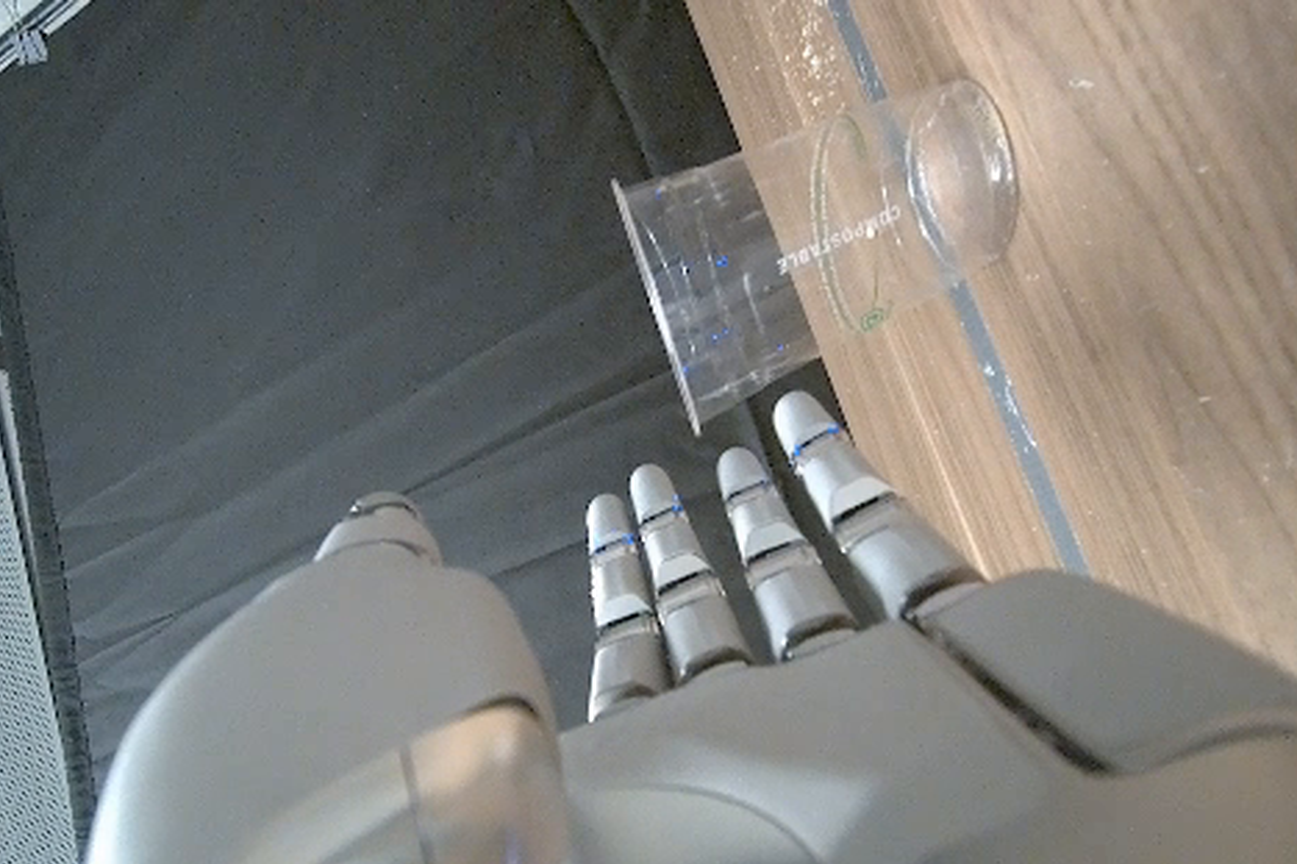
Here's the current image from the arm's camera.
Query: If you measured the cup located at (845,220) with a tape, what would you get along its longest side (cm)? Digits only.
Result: 12.6
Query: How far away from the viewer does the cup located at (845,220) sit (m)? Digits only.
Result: 0.200
